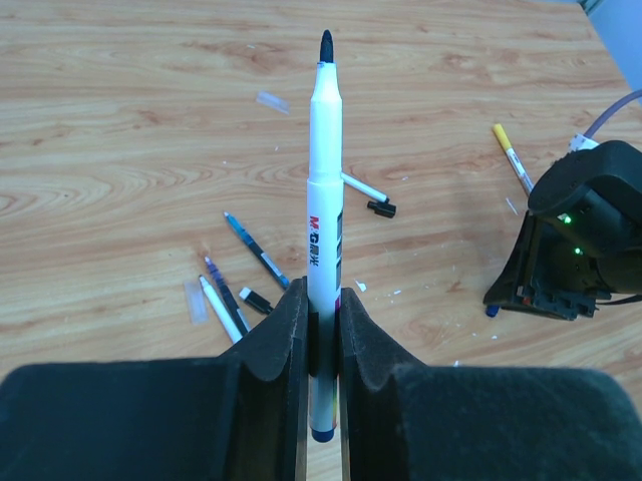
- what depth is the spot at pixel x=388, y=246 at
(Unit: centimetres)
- Somewhere near 45.6 cm.
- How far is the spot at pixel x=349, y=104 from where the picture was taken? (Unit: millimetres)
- 521 mm or so.
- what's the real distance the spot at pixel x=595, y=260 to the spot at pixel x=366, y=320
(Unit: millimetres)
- Around 290 mm.
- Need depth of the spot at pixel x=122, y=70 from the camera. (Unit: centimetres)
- 45.4 cm.
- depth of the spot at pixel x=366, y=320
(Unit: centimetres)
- Looks like 10.5 cm.
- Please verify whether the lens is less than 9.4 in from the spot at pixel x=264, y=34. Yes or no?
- No.
